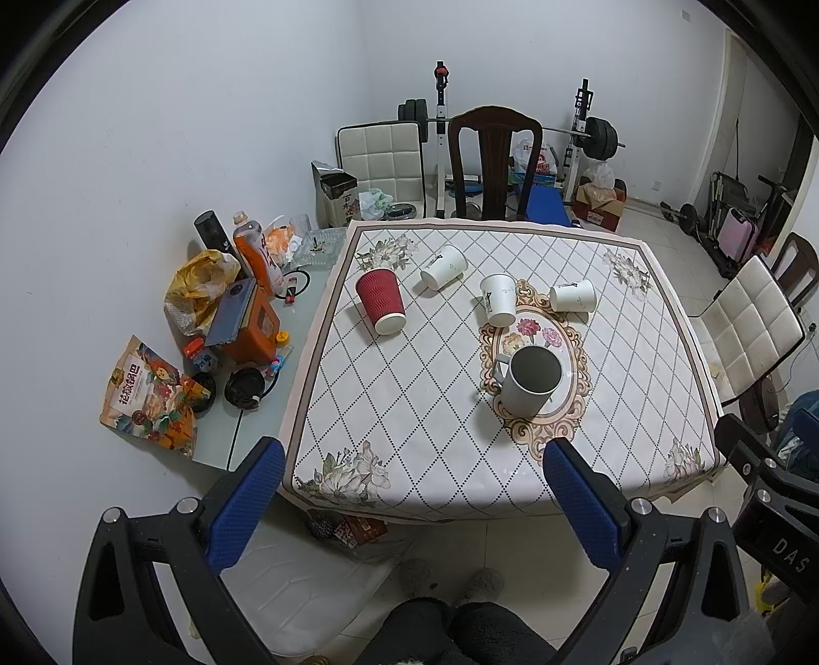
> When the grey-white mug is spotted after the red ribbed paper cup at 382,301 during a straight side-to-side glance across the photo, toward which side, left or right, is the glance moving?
right
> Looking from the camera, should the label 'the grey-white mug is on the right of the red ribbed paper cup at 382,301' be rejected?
no
